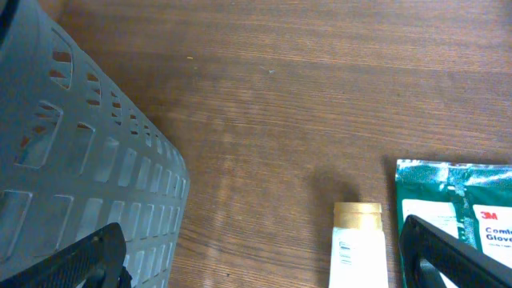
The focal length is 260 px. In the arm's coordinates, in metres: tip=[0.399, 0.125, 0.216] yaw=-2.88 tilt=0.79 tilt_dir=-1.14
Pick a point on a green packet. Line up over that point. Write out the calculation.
Green packet: pixel (456, 194)
Spot straight below the gripper: (285, 232)
Gap right in the picture ≈ 0.185 m
Gap up in the picture ≈ 0.041 m
Picture right, in the arm's axes = (cos(yaw), sin(yaw)) = (cos(-2.88), sin(-2.88)) = (-0.966, -0.259)
Picture up, in the arm's axes = (-sin(yaw), cos(yaw)) = (0.259, -0.966)
Move = gap right * picture right + gap up * picture up = 0.185 * (-0.966, -0.259) + 0.041 * (0.259, -0.966) = (-0.168, -0.088) m
Goal = tip + move = (0.399, 0.125) + (-0.168, -0.088) = (0.231, 0.037) m
Length of the move = sqrt((-0.168)^2 + (-0.088)^2) = 0.190 m
Lined up to begin with (within 0.02 m)? 0.190 >= 0.02, so no
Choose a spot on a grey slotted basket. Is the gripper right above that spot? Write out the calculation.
Grey slotted basket: pixel (93, 170)
Spot straight below the gripper: (285, 232)
Gap right in the picture ≈ -0.099 m
Gap up in the picture ≈ 0.033 m
Picture right, in the arm's axes = (cos(yaw), sin(yaw)) = (cos(-2.88), sin(-2.88)) = (-0.966, -0.259)
Picture up, in the arm's axes = (-sin(yaw), cos(yaw)) = (0.259, -0.966)
Move = gap right * picture right + gap up * picture up = -0.099 * (-0.966, -0.259) + 0.033 * (0.259, -0.966) = (0.104, -0.006) m
Goal = tip + move = (0.399, 0.125) + (0.104, -0.006) = (0.503, 0.119) m
Length of the move = sqrt(0.104^2 + (-0.006)^2) = 0.104 m
Lined up (within 0.02 m)? 0.104 >= 0.02, so no
